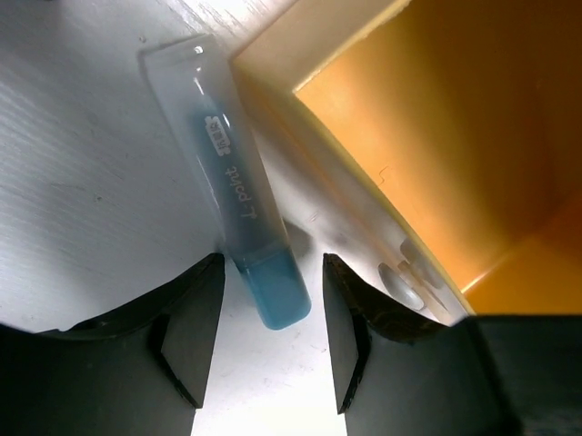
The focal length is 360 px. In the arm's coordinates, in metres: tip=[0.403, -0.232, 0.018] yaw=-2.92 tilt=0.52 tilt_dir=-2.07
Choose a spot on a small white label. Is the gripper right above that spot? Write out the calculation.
Small white label: at (216, 133)
Spot straight below the gripper: (271, 261)
Offset right in the image ≈ -0.018 m
Offset up in the image ≈ 0.055 m
Image right, in the arm's axes = (cos(yaw), sin(yaw)) = (cos(-2.92), sin(-2.92)) = (-0.976, -0.220)
Image up, in the arm's axes = (-sin(yaw), cos(yaw)) = (0.220, -0.976)
Move = offset right × image right + offset up × image up = -0.018 × (-0.976, -0.220) + 0.055 × (0.220, -0.976) = (0.030, -0.050) m
New position = tip + move = (0.403, -0.232) + (0.030, -0.050) = (0.433, -0.282) m
Distance to move = √(0.030² + (-0.050)²) = 0.058 m
Lined up (within 0.02 m)? 0.058 ≥ 0.02, so no
